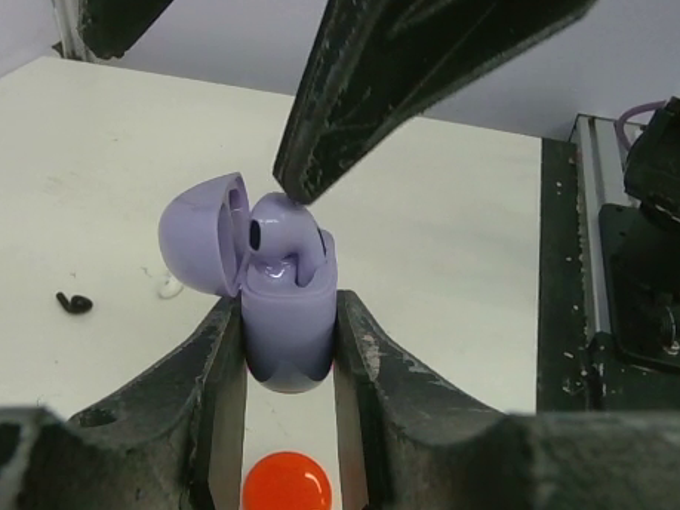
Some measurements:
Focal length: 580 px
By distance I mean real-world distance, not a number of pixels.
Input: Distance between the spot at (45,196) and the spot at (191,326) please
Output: approx 235mm
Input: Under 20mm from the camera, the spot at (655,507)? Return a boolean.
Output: False
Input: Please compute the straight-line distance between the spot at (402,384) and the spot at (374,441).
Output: They're about 14mm apart.
